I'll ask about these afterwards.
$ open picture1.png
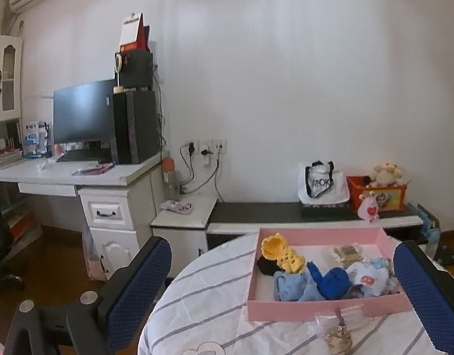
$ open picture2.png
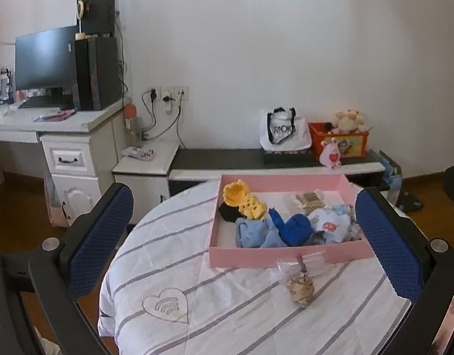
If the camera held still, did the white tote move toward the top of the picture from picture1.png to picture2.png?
Yes

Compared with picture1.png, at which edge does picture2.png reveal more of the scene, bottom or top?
Bottom

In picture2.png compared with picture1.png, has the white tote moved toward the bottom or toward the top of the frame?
Toward the top

